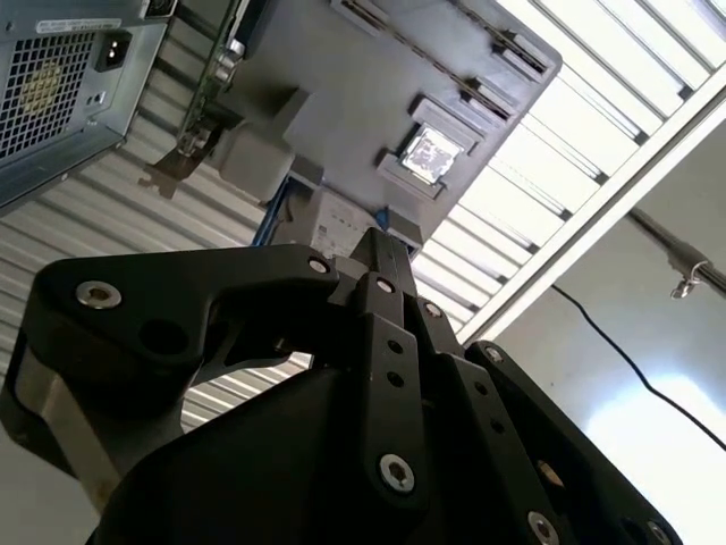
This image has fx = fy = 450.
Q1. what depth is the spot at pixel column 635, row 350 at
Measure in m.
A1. The depth is 1.529 metres.

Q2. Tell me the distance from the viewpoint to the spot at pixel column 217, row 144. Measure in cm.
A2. It's roughly 30.8 centimetres from the lens.

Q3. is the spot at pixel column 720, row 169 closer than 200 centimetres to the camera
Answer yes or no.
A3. yes

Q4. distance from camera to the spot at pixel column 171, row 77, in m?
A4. That's 0.328 metres.

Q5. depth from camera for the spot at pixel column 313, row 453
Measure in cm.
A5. The camera is 6.9 centimetres from the spot at pixel column 313, row 453.

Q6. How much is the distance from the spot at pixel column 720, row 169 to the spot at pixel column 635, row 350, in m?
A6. Looks like 0.655 metres.

